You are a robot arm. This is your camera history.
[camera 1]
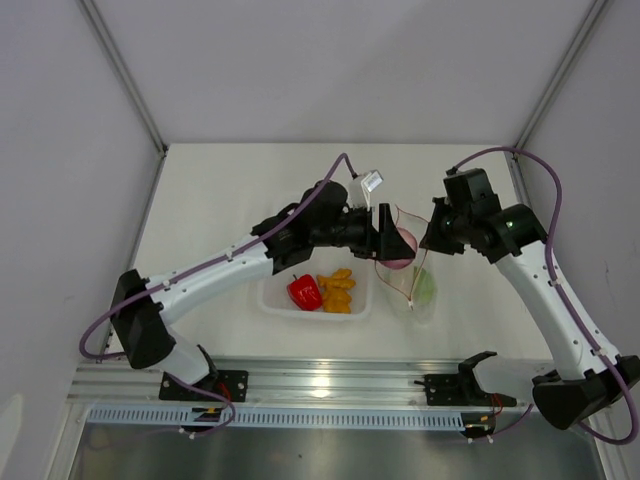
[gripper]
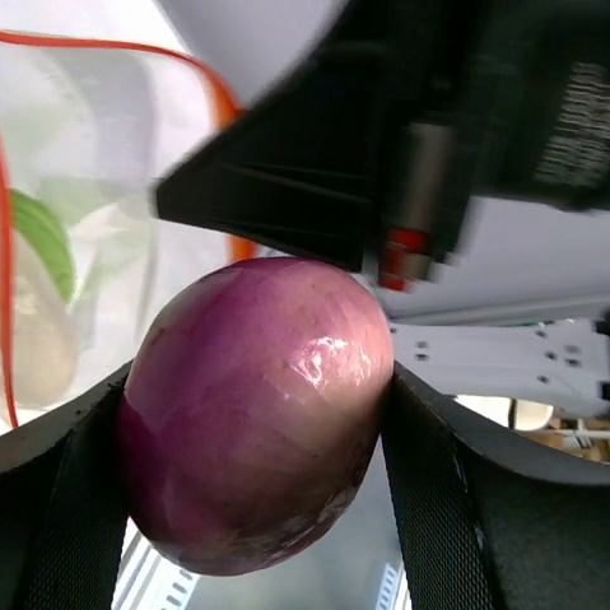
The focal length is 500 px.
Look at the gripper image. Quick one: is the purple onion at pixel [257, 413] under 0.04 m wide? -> no
